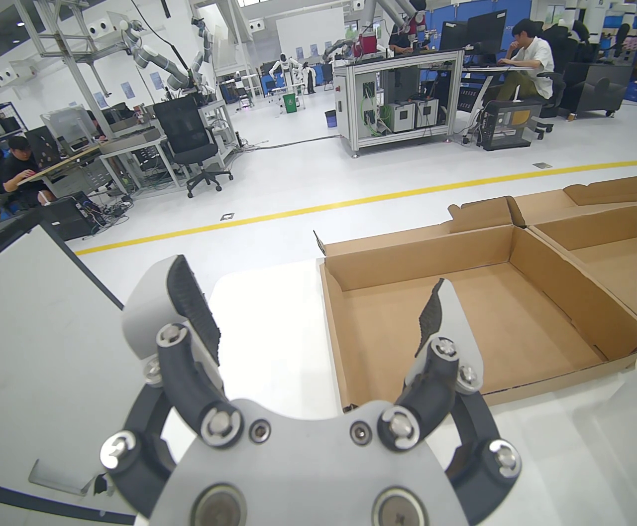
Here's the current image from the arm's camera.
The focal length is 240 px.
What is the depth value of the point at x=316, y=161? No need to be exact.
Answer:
308 cm.
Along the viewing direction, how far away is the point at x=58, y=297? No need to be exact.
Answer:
39 cm.
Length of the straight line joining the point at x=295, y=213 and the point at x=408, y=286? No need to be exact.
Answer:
187 cm.
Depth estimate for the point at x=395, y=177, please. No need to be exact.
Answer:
238 cm.
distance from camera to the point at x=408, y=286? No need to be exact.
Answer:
39 cm.
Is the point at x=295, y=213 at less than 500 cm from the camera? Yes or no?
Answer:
Yes.
